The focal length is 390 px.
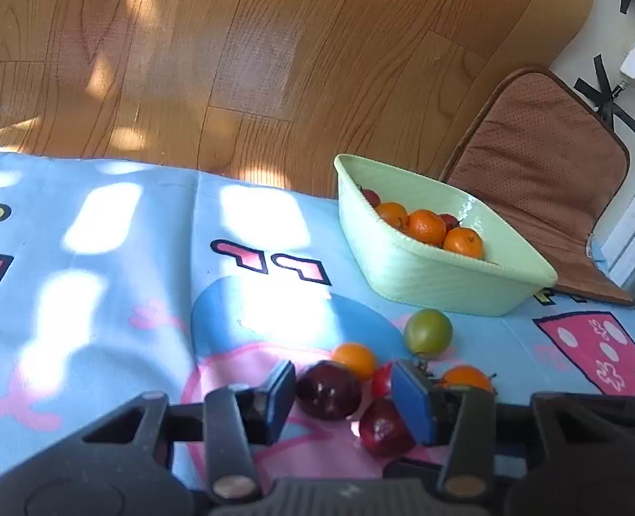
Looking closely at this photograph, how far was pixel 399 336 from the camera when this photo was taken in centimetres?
23.5

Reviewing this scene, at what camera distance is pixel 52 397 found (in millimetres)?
124

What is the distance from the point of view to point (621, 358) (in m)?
0.310

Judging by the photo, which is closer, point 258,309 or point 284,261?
point 258,309

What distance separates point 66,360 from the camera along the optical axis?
5.55 inches

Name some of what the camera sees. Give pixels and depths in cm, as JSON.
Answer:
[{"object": "cartoon-printed blue cloth", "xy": [141, 255], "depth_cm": 21.2}, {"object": "glossy dark-red round fruit", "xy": [329, 390], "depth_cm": 15.7}]

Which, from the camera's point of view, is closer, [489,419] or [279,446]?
[489,419]

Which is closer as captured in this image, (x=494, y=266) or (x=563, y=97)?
(x=494, y=266)

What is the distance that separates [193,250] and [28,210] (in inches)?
4.94

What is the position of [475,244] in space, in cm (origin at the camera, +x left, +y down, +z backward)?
(-13.8, -1.3, -32.3)

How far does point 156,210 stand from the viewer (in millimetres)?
254

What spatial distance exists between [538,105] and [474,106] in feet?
0.287

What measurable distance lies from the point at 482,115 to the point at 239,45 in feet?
0.913

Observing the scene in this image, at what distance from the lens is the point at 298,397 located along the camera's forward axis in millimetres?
162

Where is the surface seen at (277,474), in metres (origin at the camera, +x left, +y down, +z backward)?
(0.017, 0.084, -0.135)

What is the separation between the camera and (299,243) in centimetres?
28.9

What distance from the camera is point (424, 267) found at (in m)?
0.237

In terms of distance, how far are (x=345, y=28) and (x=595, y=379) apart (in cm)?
39.1
